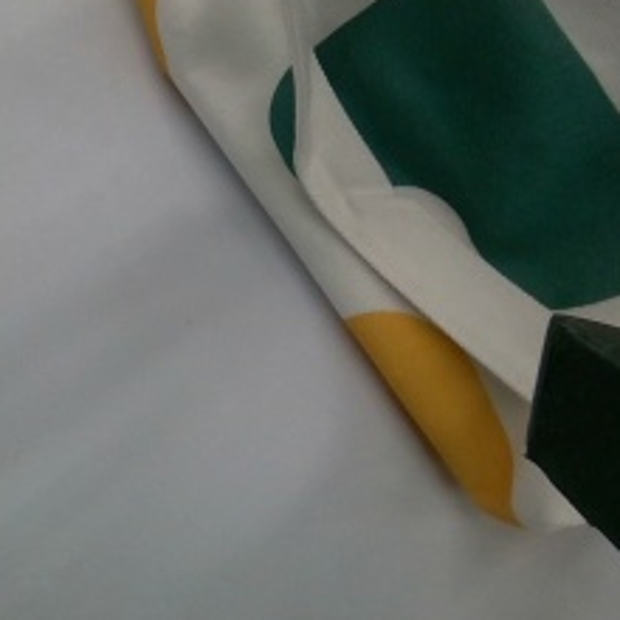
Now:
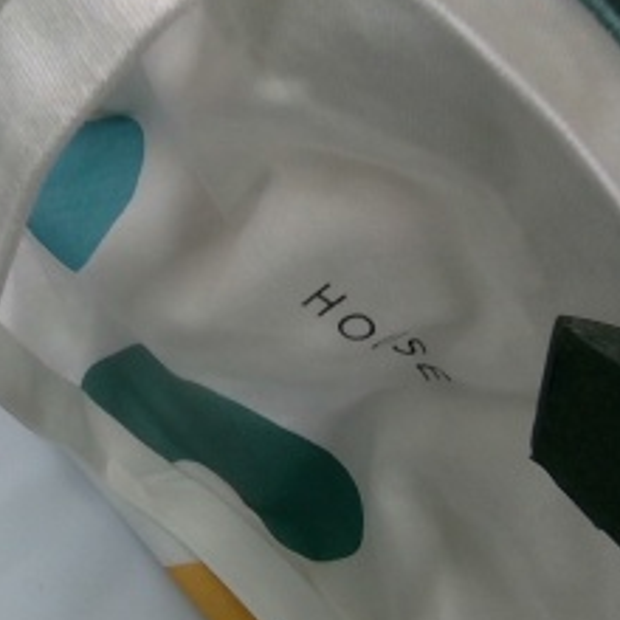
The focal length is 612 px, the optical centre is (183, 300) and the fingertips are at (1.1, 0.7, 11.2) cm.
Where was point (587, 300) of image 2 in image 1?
out of view
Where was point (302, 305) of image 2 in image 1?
out of view
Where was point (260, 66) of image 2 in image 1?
out of view
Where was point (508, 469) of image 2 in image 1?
out of view
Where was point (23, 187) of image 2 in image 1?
out of view
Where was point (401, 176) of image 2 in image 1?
out of view
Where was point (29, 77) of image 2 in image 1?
out of view
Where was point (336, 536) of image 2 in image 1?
[610, 273]
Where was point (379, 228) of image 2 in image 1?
out of view
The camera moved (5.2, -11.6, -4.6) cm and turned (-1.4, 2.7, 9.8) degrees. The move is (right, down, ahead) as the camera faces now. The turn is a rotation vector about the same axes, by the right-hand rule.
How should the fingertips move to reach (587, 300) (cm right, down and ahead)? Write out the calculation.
Same point in image 1: out of view, so can't triangulate
Estimated depth ≈ 9.7 cm
Right of the camera = (x − centre x) × depth / focal length = (587 − 183) × 9.7 / 612 = 6.4 cm
Down from the camera = (y − centre y) × depth / focal length = (300 − 300) × 9.7 / 612 = 0.0 cm
Offset = (right, down, depth) − fingertips = (6.4, 0.0, 9.7) − (1.1, 0.7, 11.2) = (5.3, -0.7, -1.5) cm
Between the fingers? no
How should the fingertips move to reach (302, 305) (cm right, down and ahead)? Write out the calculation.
Same point in image 1: out of view, so can't triangulate
Estimated depth ≈ 15.3 cm
Right of the camera = (x − centre x) × depth / focal length = (302 − 183) × 15.3 / 612 = 3.0 cm
Down from the camera = (y − centre y) × depth / focal length = (305 − 300) × 15.3 / 612 = 0.1 cm
Offset = (right, down, depth) − fingertips = (3.0, 0.1, 15.3) − (1.1, 0.7, 11.2) = (1.9, -0.6, 4.1) cm
Between the fingers? no
